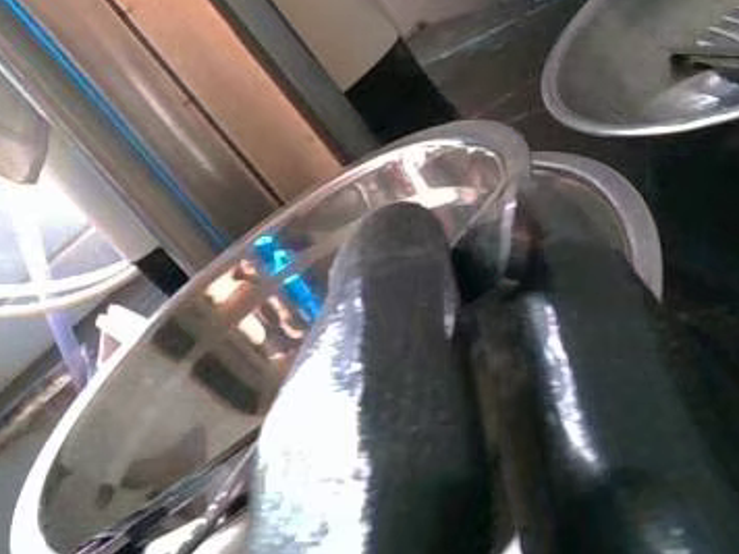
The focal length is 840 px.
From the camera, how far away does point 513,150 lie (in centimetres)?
18.4

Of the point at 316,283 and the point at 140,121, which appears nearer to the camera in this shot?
the point at 316,283

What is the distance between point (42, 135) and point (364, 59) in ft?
0.56

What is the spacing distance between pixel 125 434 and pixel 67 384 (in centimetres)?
31.6

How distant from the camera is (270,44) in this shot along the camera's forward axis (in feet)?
1.15

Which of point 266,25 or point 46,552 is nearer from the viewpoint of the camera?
point 46,552

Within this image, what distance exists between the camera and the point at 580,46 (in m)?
0.27

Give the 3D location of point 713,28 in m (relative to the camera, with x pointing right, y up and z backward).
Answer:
(0.111, 0.081, -0.266)

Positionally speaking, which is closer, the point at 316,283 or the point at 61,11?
the point at 316,283

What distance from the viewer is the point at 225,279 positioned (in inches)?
9.63

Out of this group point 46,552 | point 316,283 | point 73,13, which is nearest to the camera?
point 46,552

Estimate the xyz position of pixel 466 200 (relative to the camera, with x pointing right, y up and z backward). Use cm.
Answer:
(2.4, 1.9, -20.7)

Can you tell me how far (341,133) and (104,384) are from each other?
175 mm

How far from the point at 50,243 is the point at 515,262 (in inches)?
20.07

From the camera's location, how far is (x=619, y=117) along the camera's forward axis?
24.7cm

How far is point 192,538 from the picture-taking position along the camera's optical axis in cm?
15.5

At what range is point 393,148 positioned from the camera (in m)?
0.22

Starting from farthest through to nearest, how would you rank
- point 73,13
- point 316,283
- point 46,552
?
point 73,13 → point 316,283 → point 46,552

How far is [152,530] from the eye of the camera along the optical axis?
171 millimetres

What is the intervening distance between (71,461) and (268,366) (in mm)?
58

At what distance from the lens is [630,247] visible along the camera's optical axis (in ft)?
0.53

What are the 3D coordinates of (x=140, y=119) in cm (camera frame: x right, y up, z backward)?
(-9.4, 6.5, -34.4)

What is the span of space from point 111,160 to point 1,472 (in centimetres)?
24.3
